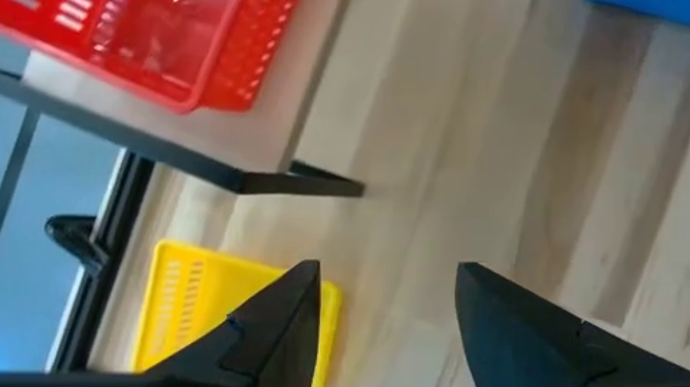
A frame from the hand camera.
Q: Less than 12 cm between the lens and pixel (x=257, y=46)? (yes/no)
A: No
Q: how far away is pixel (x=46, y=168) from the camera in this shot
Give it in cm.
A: Around 167 cm
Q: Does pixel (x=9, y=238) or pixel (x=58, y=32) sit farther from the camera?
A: Pixel (x=9, y=238)
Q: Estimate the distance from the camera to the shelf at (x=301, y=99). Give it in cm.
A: Around 24 cm
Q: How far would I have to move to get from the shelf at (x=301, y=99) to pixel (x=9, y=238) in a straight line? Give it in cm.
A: Around 189 cm
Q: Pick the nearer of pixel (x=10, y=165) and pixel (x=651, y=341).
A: Pixel (x=651, y=341)
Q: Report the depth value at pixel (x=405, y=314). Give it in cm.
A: Around 36 cm
